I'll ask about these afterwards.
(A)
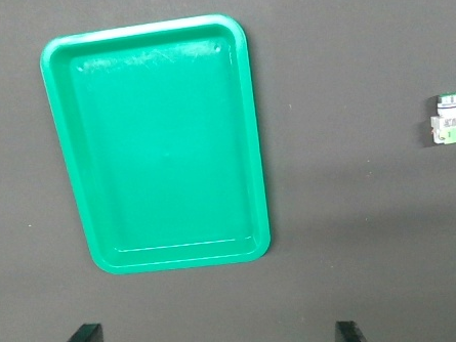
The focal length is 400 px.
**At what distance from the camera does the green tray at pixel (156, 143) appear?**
56.3 centimetres

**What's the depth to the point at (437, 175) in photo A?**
54.4 centimetres

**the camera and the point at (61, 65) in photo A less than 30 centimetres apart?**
No

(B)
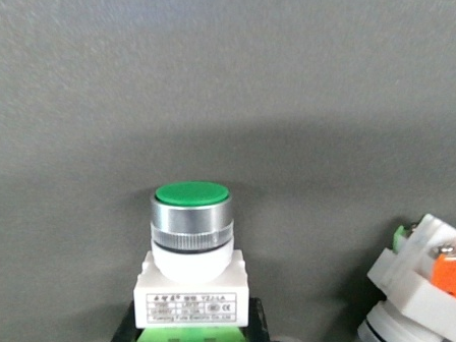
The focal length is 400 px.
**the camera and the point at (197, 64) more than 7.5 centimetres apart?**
Yes

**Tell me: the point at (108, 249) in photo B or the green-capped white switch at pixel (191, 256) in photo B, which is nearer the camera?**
The green-capped white switch at pixel (191, 256) in photo B

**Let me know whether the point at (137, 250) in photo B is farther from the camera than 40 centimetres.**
No

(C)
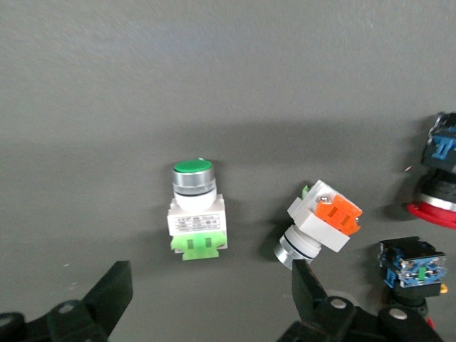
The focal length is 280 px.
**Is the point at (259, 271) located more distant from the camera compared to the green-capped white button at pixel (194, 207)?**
Yes

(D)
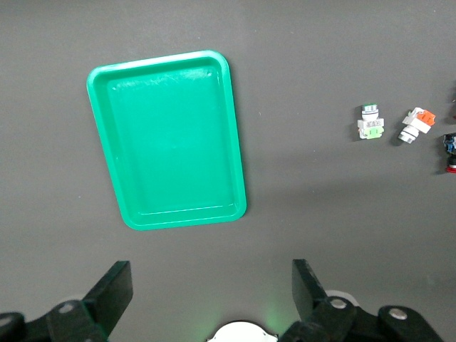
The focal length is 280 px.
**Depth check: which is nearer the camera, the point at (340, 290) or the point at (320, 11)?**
The point at (320, 11)

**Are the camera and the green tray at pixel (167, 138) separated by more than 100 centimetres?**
No

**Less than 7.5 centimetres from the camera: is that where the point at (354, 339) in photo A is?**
No

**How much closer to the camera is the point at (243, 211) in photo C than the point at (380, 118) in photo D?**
32.0 centimetres

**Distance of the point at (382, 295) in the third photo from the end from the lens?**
16.3 centimetres

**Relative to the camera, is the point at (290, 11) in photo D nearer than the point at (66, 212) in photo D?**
Yes

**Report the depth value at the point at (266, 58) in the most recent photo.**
50.6 centimetres

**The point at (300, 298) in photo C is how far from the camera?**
13.0 centimetres

